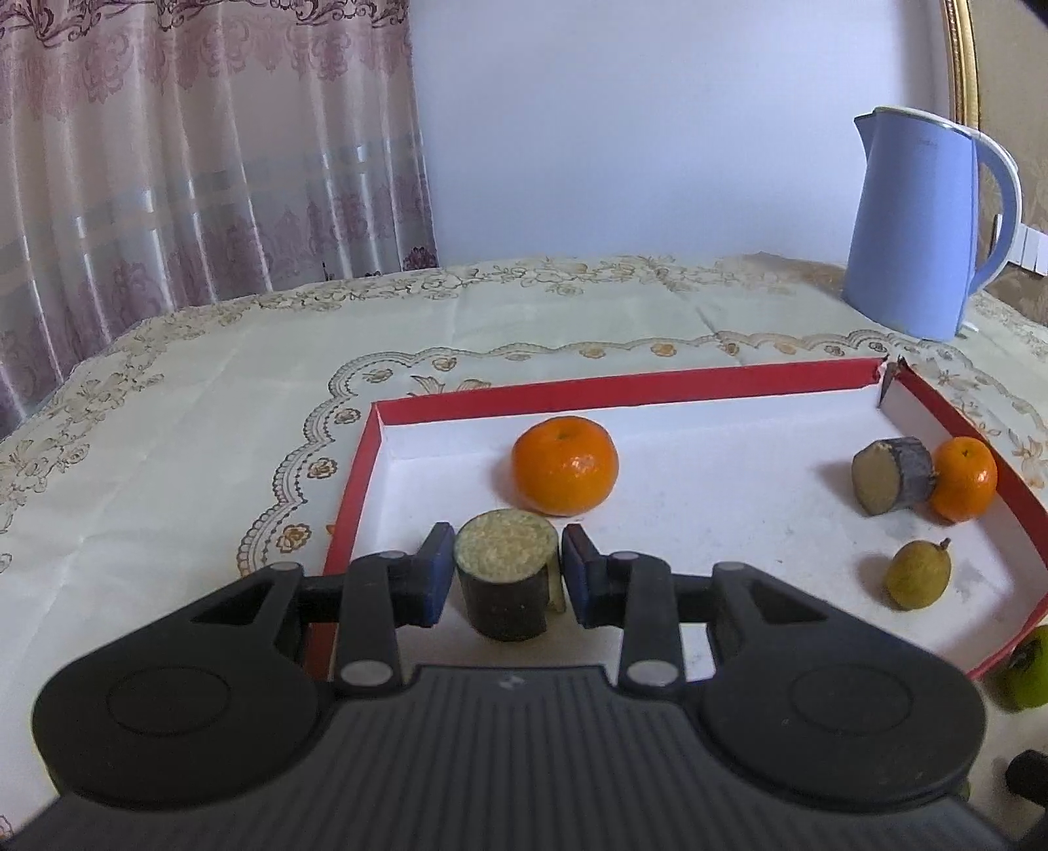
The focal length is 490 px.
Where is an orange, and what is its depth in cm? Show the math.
Position in the image: (565, 459)
Endpoints: (514, 482), (615, 449)
Span in the image = sqrt((615 - 514)**2 + (482 - 449)**2) = 106 px
True span ~ 4.4 cm
Depth = focal length * true span / span in the image = 490 * 4.4 / 106 = 20.3 cm
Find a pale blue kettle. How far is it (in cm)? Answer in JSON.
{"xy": [911, 276], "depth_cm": 35.1}
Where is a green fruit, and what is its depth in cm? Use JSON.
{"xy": [918, 574], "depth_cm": 13.4}
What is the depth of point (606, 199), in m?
1.032
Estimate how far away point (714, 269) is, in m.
0.524
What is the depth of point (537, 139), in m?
1.007
